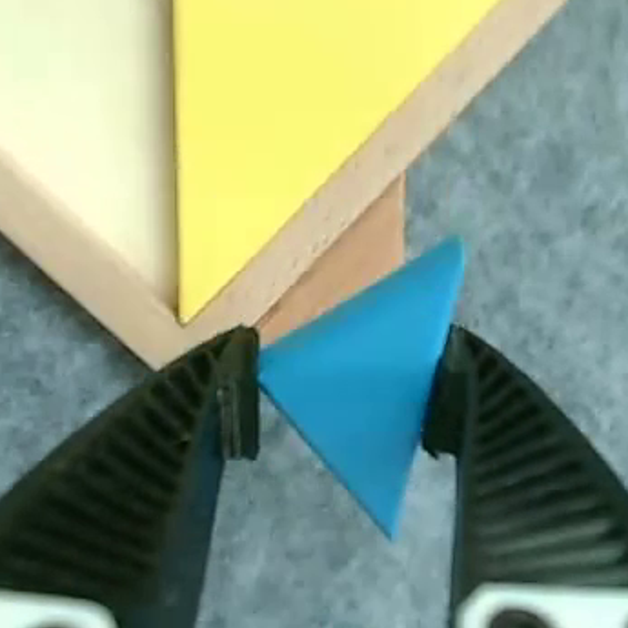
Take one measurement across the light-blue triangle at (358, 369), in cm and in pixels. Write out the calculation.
Real span ≈ 2.4 cm
Edges: (272, 347), (431, 389)
Span in pixels = √((431 - 272)² + (389 - 347)²) = 164 px
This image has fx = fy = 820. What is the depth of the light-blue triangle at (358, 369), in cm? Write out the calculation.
Distance from the camera = focal length × real span / span in pixels = 820 × 2.4 / 164 = 12.0 cm
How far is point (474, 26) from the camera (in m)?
0.155
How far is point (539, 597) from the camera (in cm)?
7.5
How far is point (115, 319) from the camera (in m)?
0.155
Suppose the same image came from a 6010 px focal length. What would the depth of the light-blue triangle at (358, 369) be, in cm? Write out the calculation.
Distance from the camera = focal length × real span / span in pixels = 6010 × 2.4 / 164 = 88.0 cm
